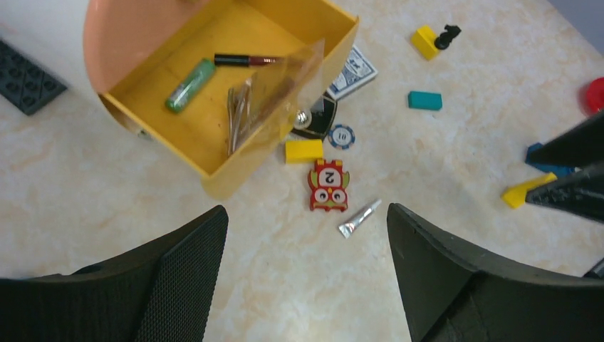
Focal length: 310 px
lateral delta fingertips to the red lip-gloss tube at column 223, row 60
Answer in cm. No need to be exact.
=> Left by 10 centimetres
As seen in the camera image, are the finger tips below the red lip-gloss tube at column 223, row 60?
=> Yep
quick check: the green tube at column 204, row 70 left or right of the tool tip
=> Left
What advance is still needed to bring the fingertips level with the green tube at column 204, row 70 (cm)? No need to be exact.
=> 22 centimetres
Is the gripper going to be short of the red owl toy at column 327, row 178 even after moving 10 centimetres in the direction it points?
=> Yep
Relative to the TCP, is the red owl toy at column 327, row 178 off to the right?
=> Yep
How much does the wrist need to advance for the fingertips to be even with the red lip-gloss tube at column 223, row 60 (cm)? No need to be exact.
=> 24 centimetres
